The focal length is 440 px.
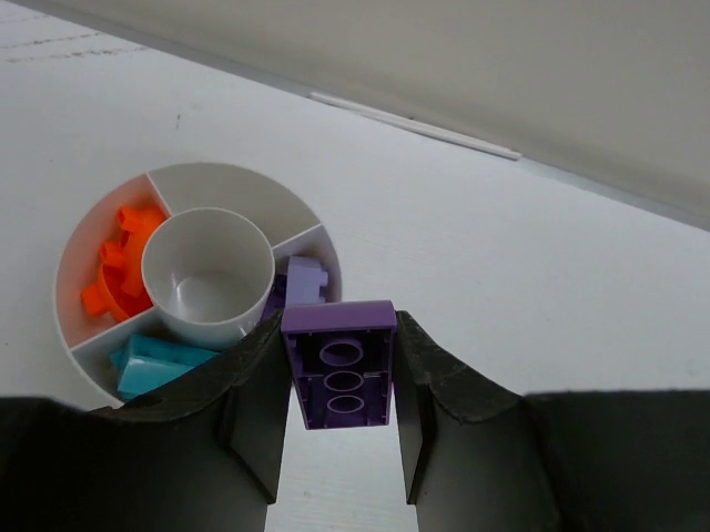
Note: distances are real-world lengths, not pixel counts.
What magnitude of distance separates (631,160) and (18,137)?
58.4 centimetres

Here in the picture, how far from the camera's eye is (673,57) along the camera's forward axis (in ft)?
1.178

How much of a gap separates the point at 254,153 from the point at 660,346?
0.441 m

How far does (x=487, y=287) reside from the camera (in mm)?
400

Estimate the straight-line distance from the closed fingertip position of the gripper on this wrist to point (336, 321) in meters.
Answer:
0.028

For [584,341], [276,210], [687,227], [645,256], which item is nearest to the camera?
[276,210]

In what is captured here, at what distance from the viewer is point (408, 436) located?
0.093 meters

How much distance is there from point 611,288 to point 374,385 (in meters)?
0.398

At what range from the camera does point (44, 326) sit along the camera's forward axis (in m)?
0.286

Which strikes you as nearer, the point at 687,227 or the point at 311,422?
the point at 311,422

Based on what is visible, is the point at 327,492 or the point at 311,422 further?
the point at 327,492

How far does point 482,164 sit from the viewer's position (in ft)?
1.479

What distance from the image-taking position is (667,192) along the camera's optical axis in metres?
0.521

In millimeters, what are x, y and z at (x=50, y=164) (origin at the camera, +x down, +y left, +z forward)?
(-81, 231, 323)

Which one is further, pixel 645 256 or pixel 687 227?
pixel 687 227

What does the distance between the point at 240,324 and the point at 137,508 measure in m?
0.165

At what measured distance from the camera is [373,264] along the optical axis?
0.374 meters

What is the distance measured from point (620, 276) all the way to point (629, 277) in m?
0.012

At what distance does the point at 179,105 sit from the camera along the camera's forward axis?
0.371 meters

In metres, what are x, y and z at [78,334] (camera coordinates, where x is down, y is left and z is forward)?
(0.031, 0.138, 0.213)

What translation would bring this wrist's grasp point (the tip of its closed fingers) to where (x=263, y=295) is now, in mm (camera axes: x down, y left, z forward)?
(-4, 44, 79)

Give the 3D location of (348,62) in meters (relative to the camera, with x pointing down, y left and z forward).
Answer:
(-0.200, 0.009, 0.411)

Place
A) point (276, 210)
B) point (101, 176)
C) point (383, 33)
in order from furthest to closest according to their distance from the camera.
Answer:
1. point (383, 33)
2. point (101, 176)
3. point (276, 210)

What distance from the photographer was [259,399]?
9.6cm

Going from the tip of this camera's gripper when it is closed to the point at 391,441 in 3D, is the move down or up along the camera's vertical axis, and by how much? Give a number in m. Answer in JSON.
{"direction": "down", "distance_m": 0.112}

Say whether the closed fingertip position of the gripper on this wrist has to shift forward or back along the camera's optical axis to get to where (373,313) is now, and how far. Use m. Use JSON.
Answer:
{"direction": "back", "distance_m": 0.026}

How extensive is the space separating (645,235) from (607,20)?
25.3cm
